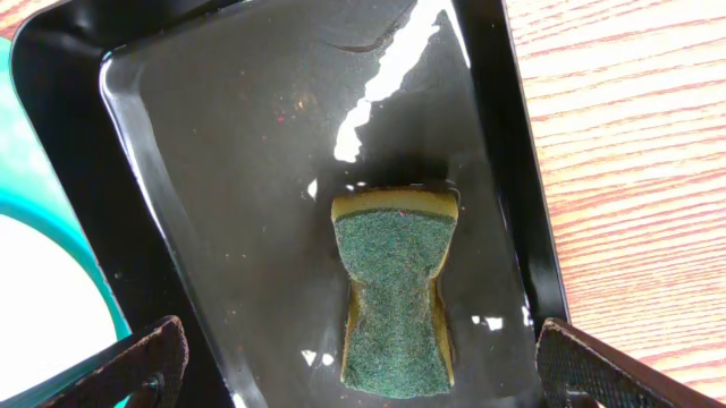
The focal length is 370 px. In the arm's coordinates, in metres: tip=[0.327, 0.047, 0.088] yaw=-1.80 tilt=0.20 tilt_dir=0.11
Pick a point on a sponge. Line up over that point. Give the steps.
Sponge: at (395, 297)
Going straight down, the gripper lands at: (370, 250)
Gap right in the picture: about 0.010 m
Gap up in the picture: about -0.022 m
Picture right, in the arm's axes = (cos(yaw), sin(yaw)) = (cos(-1.80), sin(-1.80)) = (-0.227, -0.974)
Picture up, in the arm's axes = (-sin(yaw), cos(yaw)) = (0.974, -0.227)
Move = gap right * picture right + gap up * picture up = 0.010 * (-0.227, -0.974) + (-0.022) * (0.974, -0.227) = (-0.024, -0.005) m
New position = tip + move = (0.327, 0.047) + (-0.024, -0.005) = (0.303, 0.042) m
Length of the move = sqrt((-0.024)^2 + (-0.005)^2) = 0.025 m
Already lined up (within 0.02 m)? 0.025 >= 0.02, so no
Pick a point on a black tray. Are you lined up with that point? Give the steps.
Black tray: at (227, 147)
Going straight down, the gripper lands at: (370, 250)
Gap right in the picture: about -0.073 m
Gap up in the picture: about 0.039 m
Picture right, in the arm's axes = (cos(yaw), sin(yaw)) = (cos(-1.80), sin(-1.80)) = (-0.227, -0.974)
Picture up, in the arm's axes = (-sin(yaw), cos(yaw)) = (0.974, -0.227)
Move = gap right * picture right + gap up * picture up = -0.073 * (-0.227, -0.974) + 0.039 * (0.974, -0.227) = (0.055, 0.062) m
New position = tip + move = (0.327, 0.047) + (0.055, 0.062) = (0.382, 0.109) m
Length of the move = sqrt(0.055^2 + 0.062^2) = 0.083 m
Lined up (within 0.02 m)? 0.083 >= 0.02, so no
